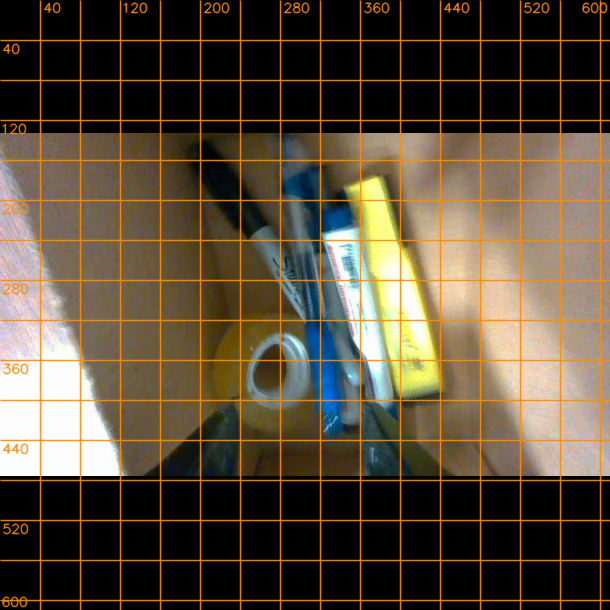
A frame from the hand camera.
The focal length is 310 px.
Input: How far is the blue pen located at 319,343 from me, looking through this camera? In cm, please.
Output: 14.2 centimetres
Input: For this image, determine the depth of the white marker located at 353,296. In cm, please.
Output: 13.8 centimetres
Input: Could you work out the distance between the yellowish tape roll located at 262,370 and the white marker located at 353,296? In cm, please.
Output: 5.6 centimetres
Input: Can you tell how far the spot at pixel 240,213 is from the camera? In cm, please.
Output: 14.8 centimetres
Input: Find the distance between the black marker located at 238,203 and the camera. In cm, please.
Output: 14.8 centimetres
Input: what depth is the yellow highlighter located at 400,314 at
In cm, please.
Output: 14.9 centimetres
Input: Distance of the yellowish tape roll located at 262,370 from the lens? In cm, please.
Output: 15.0 centimetres
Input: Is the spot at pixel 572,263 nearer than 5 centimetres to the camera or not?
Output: no
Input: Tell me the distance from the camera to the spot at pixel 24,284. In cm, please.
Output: 18.6 centimetres
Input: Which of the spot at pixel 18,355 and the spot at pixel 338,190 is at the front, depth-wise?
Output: the spot at pixel 338,190
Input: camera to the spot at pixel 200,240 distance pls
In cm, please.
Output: 15.1 centimetres
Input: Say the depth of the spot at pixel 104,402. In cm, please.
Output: 8.1 centimetres
